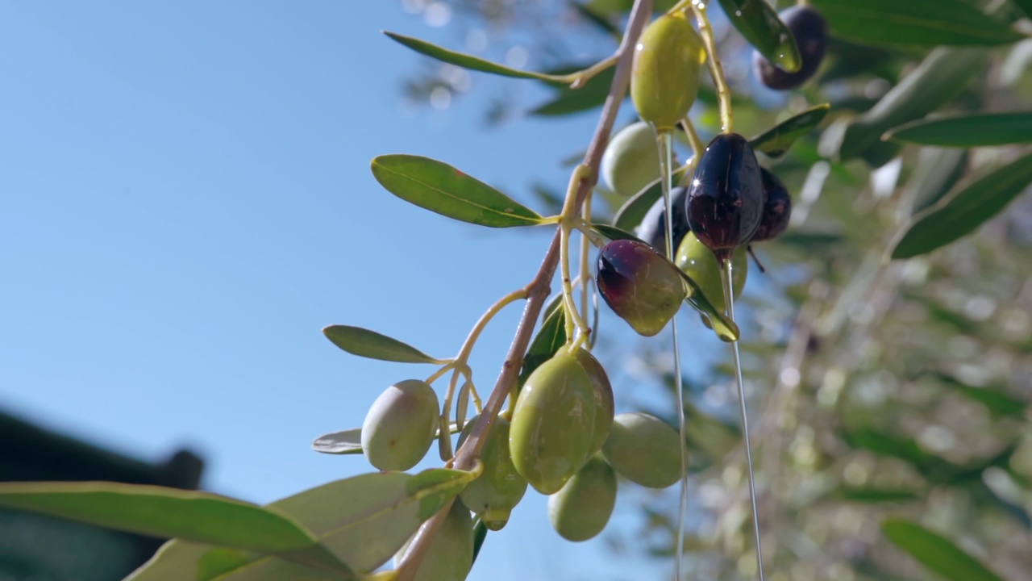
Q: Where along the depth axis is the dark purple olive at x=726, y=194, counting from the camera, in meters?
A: 0.227 m
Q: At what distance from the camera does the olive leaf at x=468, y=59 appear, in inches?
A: 11.2 in
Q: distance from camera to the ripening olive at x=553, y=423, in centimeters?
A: 21.4 cm
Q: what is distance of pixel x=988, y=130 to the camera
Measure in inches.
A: 12.4 in
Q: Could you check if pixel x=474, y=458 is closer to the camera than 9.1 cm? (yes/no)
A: no
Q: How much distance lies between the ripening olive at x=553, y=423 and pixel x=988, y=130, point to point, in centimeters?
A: 15.3 cm
